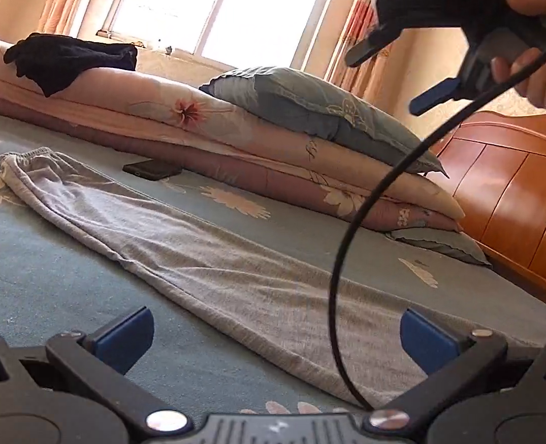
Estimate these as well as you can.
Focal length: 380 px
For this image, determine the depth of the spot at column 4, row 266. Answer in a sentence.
Looking through the camera, the spot at column 4, row 266 is about 0.237 m away.
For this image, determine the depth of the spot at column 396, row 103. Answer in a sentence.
Looking through the camera, the spot at column 396, row 103 is about 2.451 m away.
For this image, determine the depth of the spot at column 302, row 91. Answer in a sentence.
Looking through the camera, the spot at column 302, row 91 is about 0.867 m away.
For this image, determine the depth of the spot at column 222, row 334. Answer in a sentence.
Looking through the camera, the spot at column 222, row 334 is about 0.289 m away.
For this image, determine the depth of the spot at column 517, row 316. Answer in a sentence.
Looking through the camera, the spot at column 517, row 316 is about 0.650 m away.
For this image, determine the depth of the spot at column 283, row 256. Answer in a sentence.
Looking through the camera, the spot at column 283, row 256 is about 0.486 m away.
